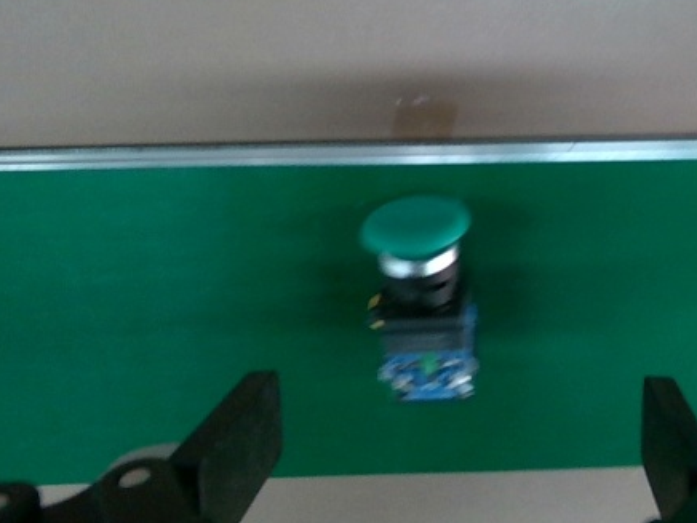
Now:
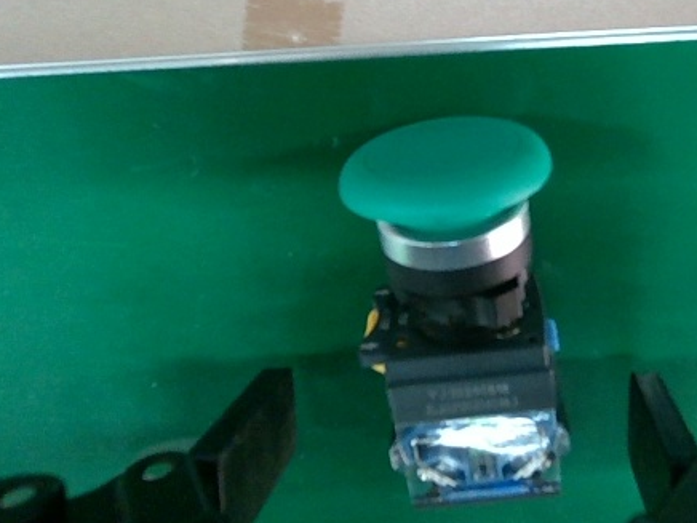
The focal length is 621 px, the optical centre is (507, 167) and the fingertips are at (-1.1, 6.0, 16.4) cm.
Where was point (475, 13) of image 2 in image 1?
[539, 117]
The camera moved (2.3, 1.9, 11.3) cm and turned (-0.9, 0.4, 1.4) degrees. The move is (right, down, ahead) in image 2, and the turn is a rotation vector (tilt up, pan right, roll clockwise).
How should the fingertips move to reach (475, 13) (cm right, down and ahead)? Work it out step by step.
Match in image 1: (539, 117)
Lens distortion: small
Without the rotation = (539, 117) rotated by (0.9, -0.4, -1.4) degrees = (533, 106)
Disparity in y = 106 − 13 = 93 px
Pixels from centre = 106 − 167 = -61 px
Depth = (focal length × move down − pixels from centre × move ahead) ÷ disparity = (621 × 1.9 − (-61) × 11.3) ÷ 93 = (1179.9 − (-689.3)) ÷ 93 = 1869.2 ÷ 93 = 20.1 cm
Right of the camera = (x − centre x) × depth ÷ focal length = (475 − 507) × 20.1 ÷ 621 = -1.0 cm
Down from the camera = (y − centre y) × depth ÷ focal length = (13 − 167) × 20.1 ÷ 621 = -5.0 cm
From the fingertips = (right, down, depth) − fingertips = (-1.0, -5.0, 20.1) − (-1.1, 6.0, 16.4) = (0.1, -11.0, 3.7) cm
Between the fingers? no
